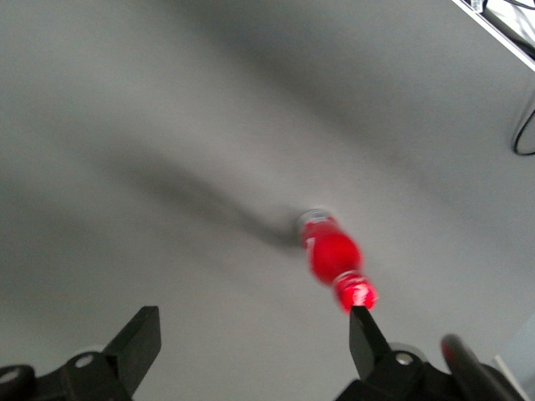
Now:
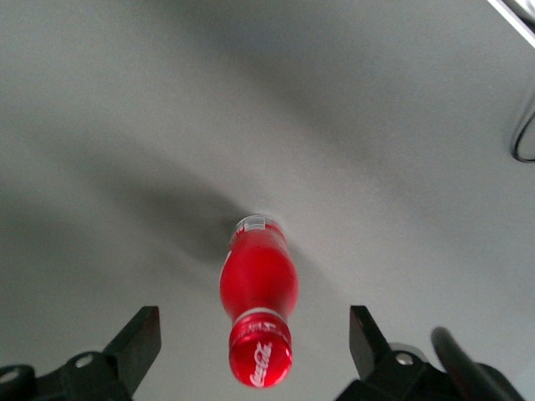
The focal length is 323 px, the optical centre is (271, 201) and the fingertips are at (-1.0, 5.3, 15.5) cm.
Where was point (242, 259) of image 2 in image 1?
[323, 243]
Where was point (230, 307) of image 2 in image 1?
[325, 276]
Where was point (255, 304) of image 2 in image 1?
[341, 269]
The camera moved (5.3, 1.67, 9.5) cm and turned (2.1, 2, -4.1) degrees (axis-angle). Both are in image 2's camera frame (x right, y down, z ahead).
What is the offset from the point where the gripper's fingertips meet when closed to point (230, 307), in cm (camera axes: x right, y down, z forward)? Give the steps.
In image 1: (325, 276)
Lens distortion: small
Corrected for the turn = (325, 276) rotated by (-2.1, -2, 4.1) degrees = (308, 291)
Disparity in x = 308 − 230 = 78 px
Pixels from centre = 308 − 271 = 37 px
Depth = (focal length × move right − pixels from centre × move ahead) ÷ disparity = (323 × 5.3 − 37 × 9.5) ÷ 78 = (1711.9 − 351.5) ÷ 78 = 1360.4 ÷ 78 = 17.4 cm
Right of the camera = (x − centre x) × depth ÷ focal length = (230 − 271) × 17.4 ÷ 323 = -2.2 cm
Down from the camera = (y − centre y) × depth ÷ focal length = (307 − 201) × 17.4 ÷ 323 = 5.7 cm
From the fingertips = (right, down, depth) − fingertips = (-2.2, 5.7, 17.4) − (-1.0, 5.3, 15.5) = (-1.2, 0.4, 1.9) cm
Would the fingertips close on that exact spot? no
